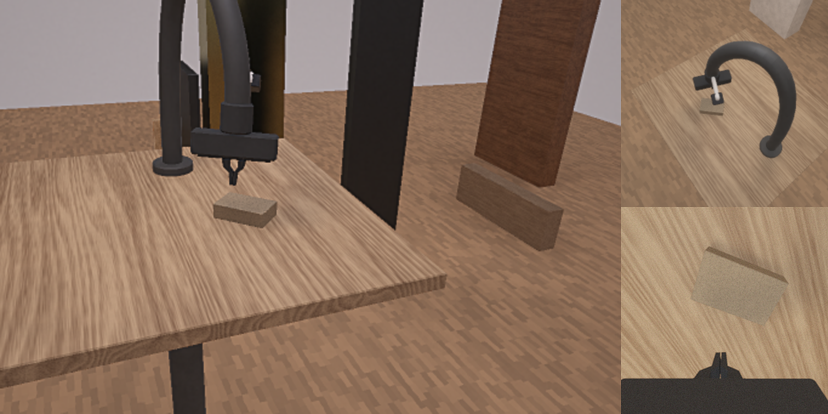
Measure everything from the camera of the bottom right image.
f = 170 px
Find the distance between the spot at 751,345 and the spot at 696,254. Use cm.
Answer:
16 cm
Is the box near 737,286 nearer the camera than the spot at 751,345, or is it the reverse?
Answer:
the box near 737,286
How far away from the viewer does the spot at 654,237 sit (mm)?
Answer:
213 mm
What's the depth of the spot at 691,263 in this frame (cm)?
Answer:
22 cm
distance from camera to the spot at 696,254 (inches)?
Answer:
9 in
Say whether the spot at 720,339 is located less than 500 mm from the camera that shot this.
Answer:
yes
